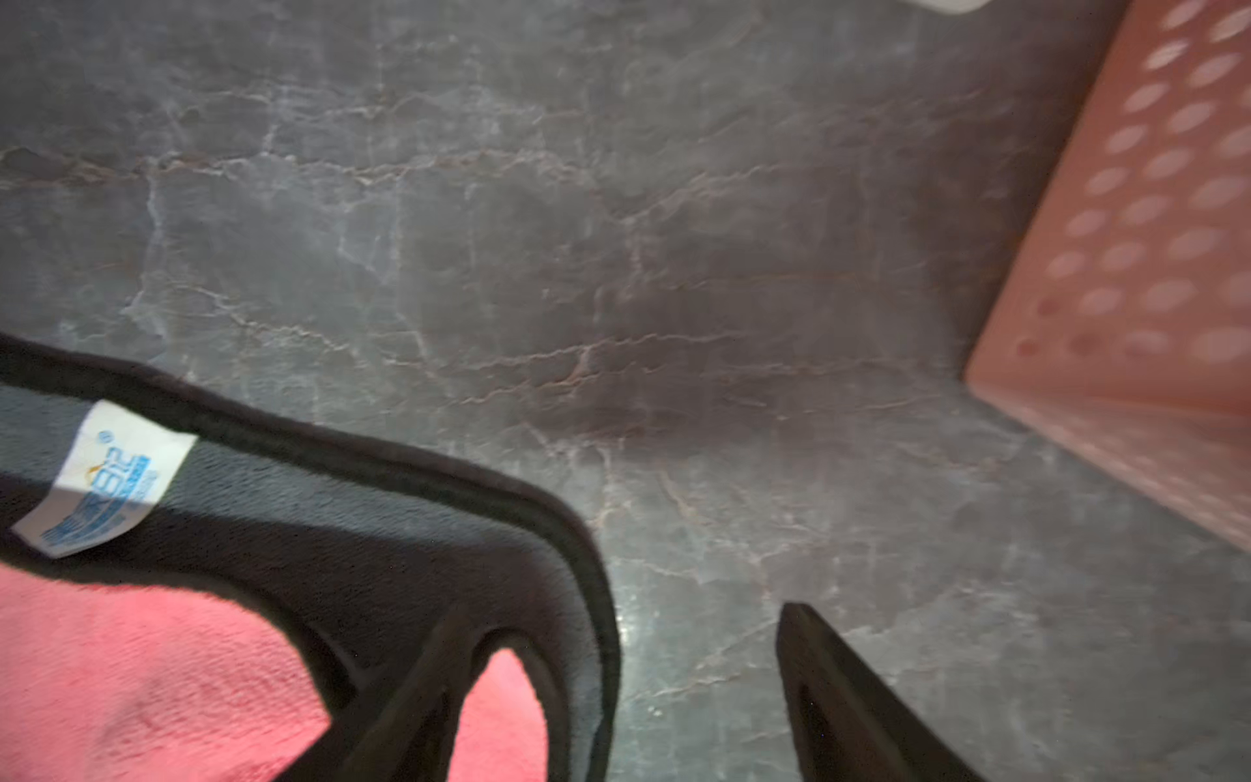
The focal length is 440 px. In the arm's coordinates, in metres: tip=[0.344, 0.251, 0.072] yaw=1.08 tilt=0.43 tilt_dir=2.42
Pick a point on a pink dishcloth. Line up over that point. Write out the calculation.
Pink dishcloth: pixel (154, 682)
Going straight down, the gripper lands at: (603, 530)
Offset right in the picture: about -0.141 m
Offset up in the picture: about -0.039 m
Picture right, in the arm's axes = (cos(yaw), sin(yaw)) = (cos(1.08), sin(1.08)) = (0.471, 0.882)
Picture up, in the arm's axes = (-sin(yaw), cos(yaw)) = (-0.882, 0.471)
Move = offset right * picture right + offset up * picture up = -0.141 * (0.471, 0.882) + (-0.039) * (-0.882, 0.471) = (-0.032, -0.143) m
Goal = tip + move = (0.344, 0.251) + (-0.032, -0.143) = (0.312, 0.108) m
Distance to move = sqrt((-0.032)^2 + (-0.143)^2) = 0.147 m
Lined up already (within 0.02 m)? 0.147 >= 0.02, so no
